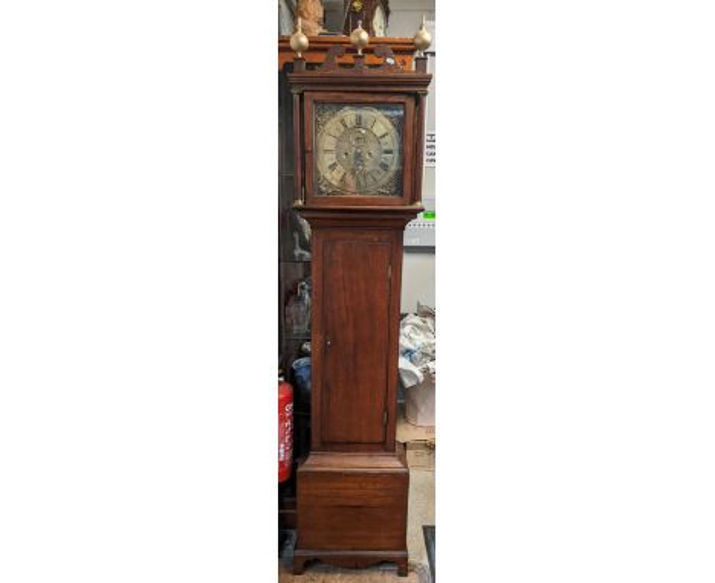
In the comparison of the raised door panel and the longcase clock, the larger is the longcase clock.
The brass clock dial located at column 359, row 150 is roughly 1.0 feet across.
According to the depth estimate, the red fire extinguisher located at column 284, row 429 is 9.9 feet from the camera.
